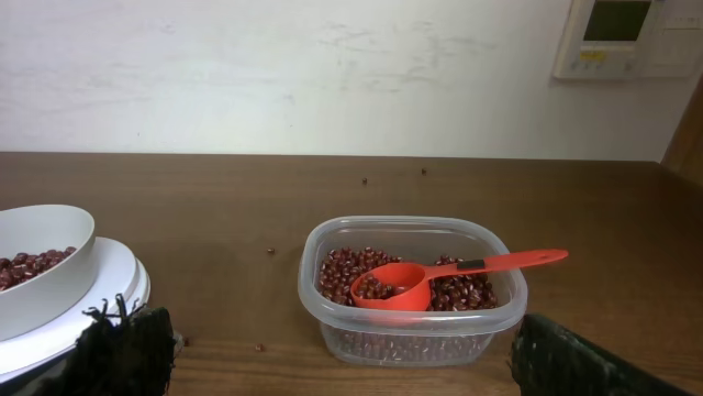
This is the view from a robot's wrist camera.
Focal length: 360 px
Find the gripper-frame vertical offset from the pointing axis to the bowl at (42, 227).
Move 7.8 centimeters down.
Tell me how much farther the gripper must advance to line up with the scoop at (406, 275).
Around 15.8 centimeters forward.
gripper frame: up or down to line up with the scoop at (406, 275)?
Shift down.
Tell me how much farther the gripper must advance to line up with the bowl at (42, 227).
Around 19.1 centimeters forward.
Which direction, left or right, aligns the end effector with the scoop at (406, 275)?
That's right.
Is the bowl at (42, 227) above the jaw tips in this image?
Yes.
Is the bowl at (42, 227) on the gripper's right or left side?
left
